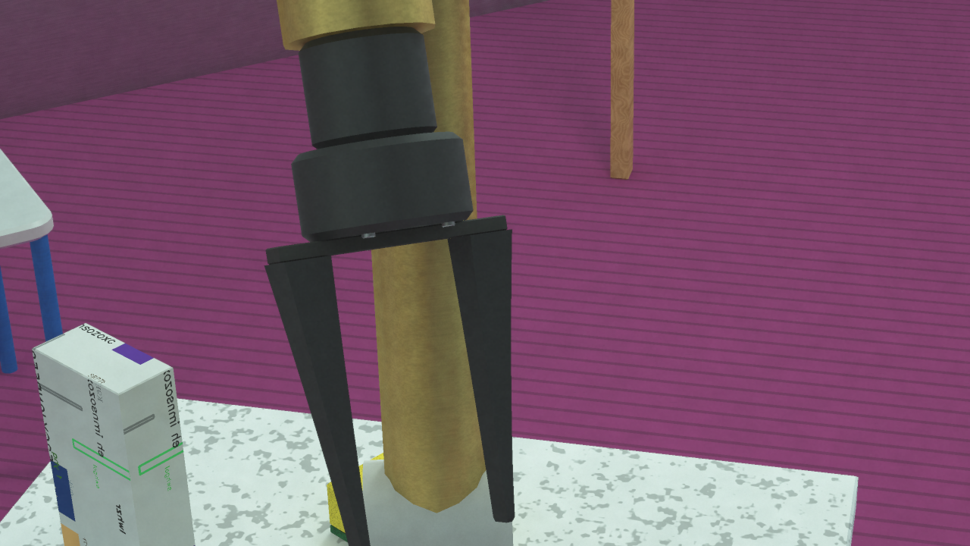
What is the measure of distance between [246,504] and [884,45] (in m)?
3.555

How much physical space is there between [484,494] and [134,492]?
0.261m

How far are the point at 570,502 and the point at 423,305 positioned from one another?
14.34 inches

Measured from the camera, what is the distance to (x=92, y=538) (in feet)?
4.033

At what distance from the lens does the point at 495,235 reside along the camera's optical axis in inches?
28.17

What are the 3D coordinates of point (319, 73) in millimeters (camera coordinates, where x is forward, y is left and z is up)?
(683, 61, 73)

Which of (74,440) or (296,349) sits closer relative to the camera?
(296,349)

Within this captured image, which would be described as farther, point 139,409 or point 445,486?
point 139,409

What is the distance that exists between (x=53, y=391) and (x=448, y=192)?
0.585 m

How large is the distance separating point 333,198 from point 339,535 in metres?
0.635

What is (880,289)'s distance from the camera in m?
3.486

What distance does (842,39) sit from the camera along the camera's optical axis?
4639 millimetres

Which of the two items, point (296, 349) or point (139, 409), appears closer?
point (296, 349)

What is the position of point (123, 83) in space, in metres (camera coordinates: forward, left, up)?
(4.454, 0.870, 0.457)

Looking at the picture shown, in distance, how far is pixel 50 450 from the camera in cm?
122.4

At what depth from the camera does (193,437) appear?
4.572ft

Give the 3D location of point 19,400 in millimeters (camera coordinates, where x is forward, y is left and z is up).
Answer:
(3221, 810, -221)

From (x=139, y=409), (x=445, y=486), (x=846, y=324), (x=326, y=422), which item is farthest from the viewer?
(x=846, y=324)

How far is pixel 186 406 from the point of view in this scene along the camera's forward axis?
4.702 ft

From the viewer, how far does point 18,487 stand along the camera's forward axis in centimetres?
298.1

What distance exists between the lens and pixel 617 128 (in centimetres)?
389.3

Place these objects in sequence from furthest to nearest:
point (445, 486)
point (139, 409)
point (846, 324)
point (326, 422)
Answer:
point (846, 324) → point (139, 409) → point (445, 486) → point (326, 422)

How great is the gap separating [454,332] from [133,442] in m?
0.271
